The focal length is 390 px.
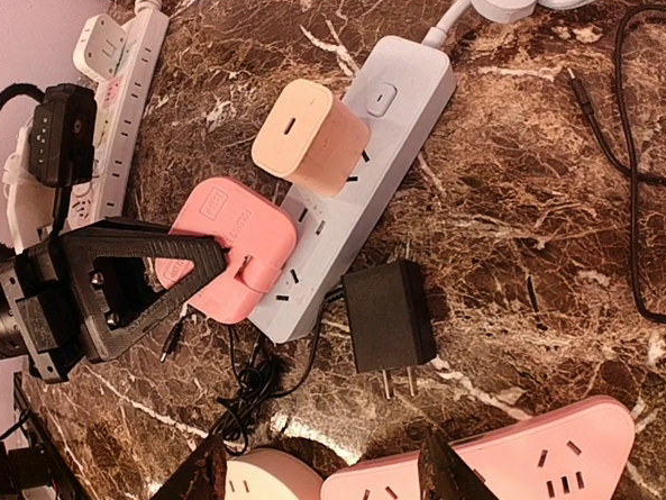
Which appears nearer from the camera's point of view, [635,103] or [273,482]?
[635,103]

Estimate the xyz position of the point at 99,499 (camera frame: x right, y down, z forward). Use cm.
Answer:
(-27.8, 29.8, 33.3)

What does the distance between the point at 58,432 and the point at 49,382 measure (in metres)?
0.395

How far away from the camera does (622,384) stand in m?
0.136

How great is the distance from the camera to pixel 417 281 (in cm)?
18.0

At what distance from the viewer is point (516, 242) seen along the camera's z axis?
0.558ft

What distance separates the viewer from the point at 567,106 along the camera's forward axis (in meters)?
0.161

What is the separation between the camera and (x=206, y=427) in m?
0.253

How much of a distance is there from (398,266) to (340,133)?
6.4 centimetres

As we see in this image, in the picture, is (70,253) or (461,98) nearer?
(70,253)

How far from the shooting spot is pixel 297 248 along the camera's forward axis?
0.198 meters

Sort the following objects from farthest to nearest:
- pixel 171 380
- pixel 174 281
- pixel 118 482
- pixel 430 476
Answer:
pixel 118 482, pixel 171 380, pixel 174 281, pixel 430 476

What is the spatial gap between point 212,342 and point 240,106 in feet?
0.573

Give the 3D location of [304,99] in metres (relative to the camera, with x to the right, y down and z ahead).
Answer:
(-0.011, -0.063, 0.152)

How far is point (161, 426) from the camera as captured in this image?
0.279 metres

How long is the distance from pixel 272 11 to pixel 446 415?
0.311m

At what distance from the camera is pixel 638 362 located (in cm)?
13.3

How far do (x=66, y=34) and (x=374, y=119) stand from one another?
632mm

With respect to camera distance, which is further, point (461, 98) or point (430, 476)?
point (461, 98)

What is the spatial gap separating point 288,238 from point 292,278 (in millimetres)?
25

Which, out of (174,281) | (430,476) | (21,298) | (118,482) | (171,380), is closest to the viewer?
(430,476)

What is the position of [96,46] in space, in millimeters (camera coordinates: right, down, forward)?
(-233, -204, 295)

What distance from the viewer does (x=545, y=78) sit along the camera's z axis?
16.8 cm
